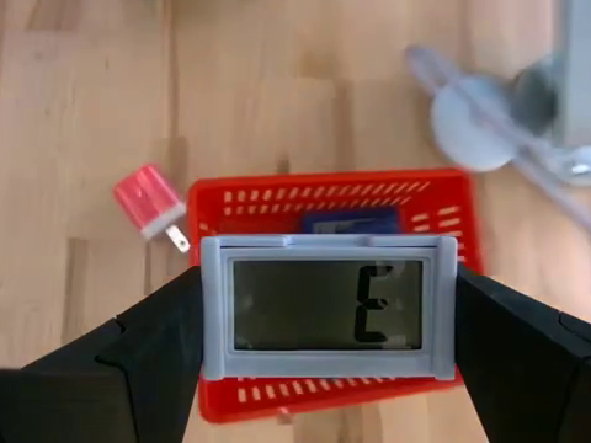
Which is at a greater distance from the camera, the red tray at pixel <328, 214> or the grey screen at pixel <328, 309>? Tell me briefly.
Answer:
Looks like the red tray.
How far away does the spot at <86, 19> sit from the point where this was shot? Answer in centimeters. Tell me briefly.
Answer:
Maybe 25.1 cm.
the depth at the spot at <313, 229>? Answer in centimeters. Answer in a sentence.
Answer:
It's about 24.7 cm away.
